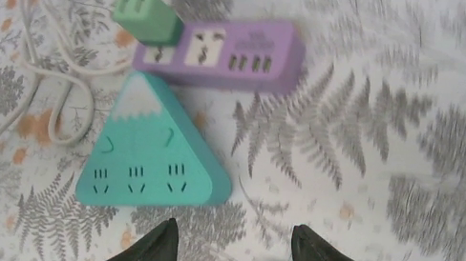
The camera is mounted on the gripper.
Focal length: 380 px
- how wide would u say the purple power strip near (x=227, y=55) is
- Just about 55 millimeters.
- Distance, the purple power strip near (x=227, y=55) to the green plug near (x=139, y=12)?
- Roughly 78 millimeters.
